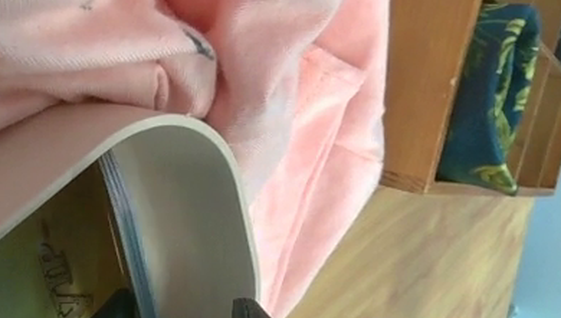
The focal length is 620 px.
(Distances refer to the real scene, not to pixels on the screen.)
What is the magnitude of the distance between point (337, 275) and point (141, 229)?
21.1 cm

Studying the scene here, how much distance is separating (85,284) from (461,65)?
181 mm

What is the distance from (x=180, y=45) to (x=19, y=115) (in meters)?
0.04

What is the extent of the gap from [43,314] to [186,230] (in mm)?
42

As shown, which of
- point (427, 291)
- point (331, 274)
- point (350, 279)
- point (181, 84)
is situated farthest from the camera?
point (427, 291)

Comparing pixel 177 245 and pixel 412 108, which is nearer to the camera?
pixel 177 245

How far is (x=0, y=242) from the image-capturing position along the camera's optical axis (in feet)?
0.43

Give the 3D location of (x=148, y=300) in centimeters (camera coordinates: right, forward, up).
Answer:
(-3.1, 14.1, -3.3)

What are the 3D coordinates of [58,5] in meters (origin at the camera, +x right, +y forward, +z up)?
(-0.040, 0.109, 0.028)

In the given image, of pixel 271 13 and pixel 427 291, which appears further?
pixel 427 291

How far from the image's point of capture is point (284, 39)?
150 mm

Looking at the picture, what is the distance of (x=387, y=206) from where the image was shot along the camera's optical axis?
380mm

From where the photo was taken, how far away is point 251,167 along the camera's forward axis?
0.17 metres

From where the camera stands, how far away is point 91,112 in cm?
12.2

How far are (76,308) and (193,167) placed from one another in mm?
50

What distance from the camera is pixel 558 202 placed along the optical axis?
833 millimetres

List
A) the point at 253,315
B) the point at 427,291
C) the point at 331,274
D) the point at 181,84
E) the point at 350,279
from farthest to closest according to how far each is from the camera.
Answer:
the point at 427,291 > the point at 350,279 > the point at 331,274 > the point at 181,84 > the point at 253,315

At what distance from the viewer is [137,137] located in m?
0.13

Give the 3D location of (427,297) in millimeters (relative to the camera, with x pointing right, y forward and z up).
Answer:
(115, 504, -110)

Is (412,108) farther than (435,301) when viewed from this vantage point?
No

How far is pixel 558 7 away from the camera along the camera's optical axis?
15.88 inches

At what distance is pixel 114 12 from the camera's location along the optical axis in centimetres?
12.6

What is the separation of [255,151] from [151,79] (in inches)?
1.64
